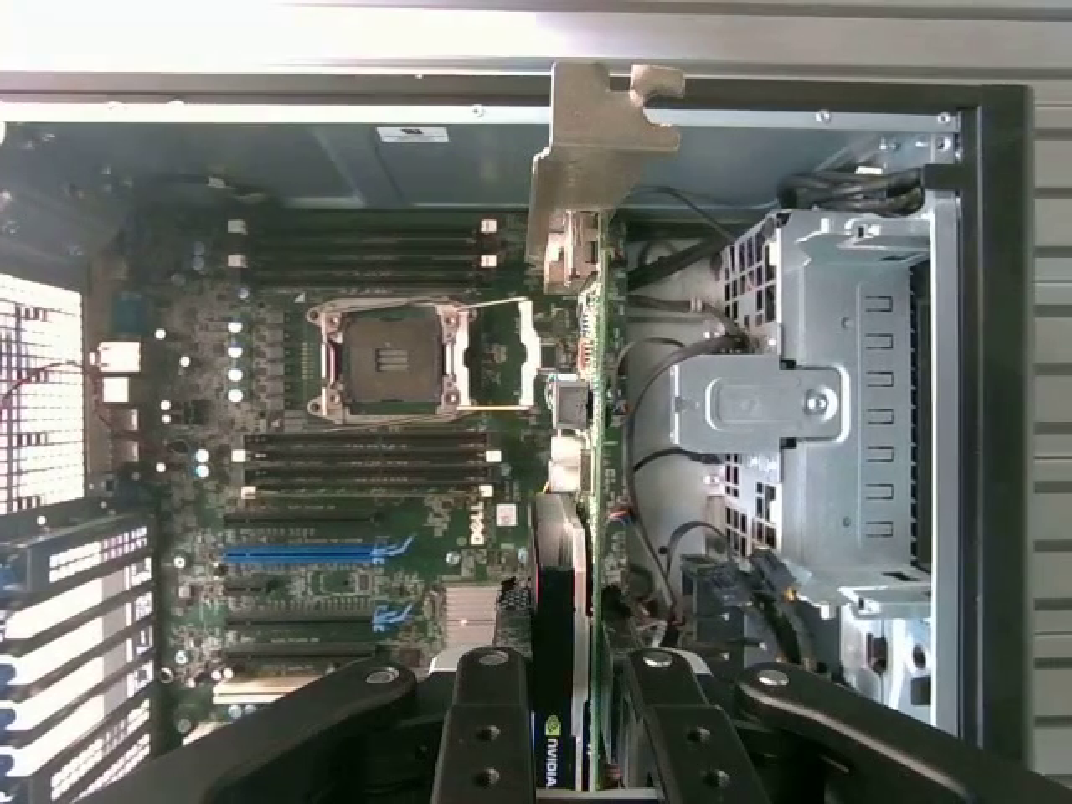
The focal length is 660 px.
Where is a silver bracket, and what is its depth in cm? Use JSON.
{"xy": [739, 402], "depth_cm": 32.8}
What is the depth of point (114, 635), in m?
0.356
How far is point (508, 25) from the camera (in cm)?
42.4
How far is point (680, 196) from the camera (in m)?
0.374
